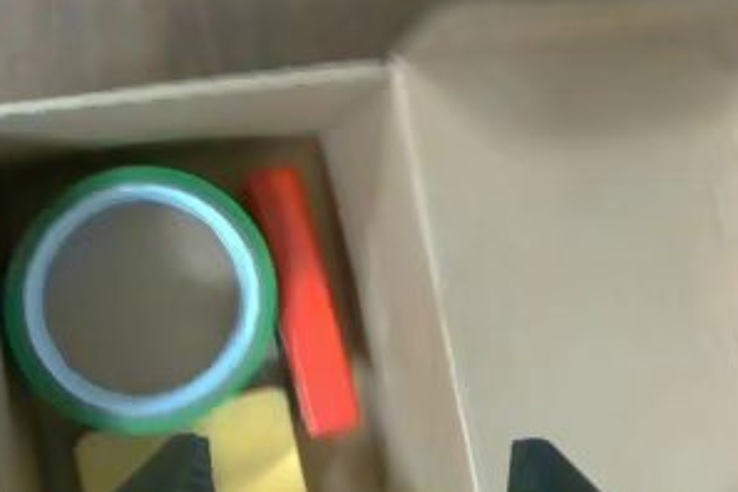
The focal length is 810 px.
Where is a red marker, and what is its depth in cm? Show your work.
Position in the image: (311, 329)
Edge pixels: (271, 167), (334, 430)
Apparent span = sqrt((334 - 271)**2 + (430 - 167)**2) = 270 px
Actual span ~ 10.2 cm
Depth = focal length * actual span / apparent span = 810 * 10.2 / 270 = 30.6 cm
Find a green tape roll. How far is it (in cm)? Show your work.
Position in the image: (125, 413)
Edge pixels: (26, 375), (254, 223)
Apparent span = sqrt((254 - 26)**2 + (375 - 223)**2) = 274 px
Actual span ~ 8.8 cm
Depth = focal length * actual span / apparent span = 810 * 8.8 / 274 = 26.0 cm
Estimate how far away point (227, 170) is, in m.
0.334
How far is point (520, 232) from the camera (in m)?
0.260
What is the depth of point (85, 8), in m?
0.330
